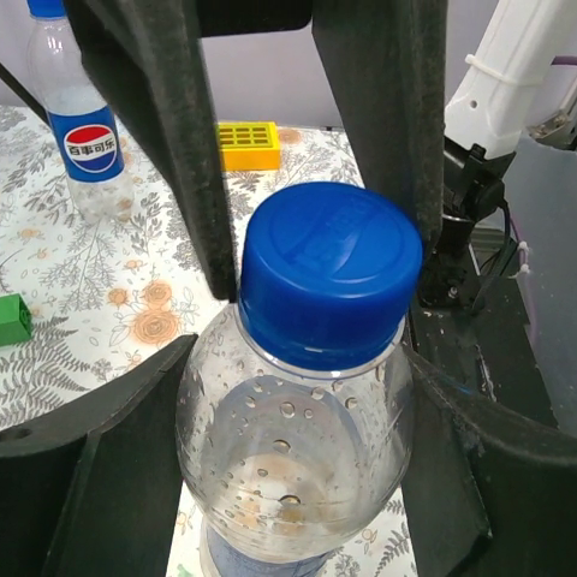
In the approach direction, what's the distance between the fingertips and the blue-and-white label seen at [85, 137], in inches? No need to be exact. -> About 13 in.
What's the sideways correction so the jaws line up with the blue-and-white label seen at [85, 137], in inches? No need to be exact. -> 8 in left.
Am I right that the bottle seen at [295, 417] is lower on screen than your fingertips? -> Yes.
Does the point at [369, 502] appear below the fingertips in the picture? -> Yes.
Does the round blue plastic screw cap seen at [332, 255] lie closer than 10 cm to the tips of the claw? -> Yes.
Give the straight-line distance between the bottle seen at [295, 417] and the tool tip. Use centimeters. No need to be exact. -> About 6 cm.
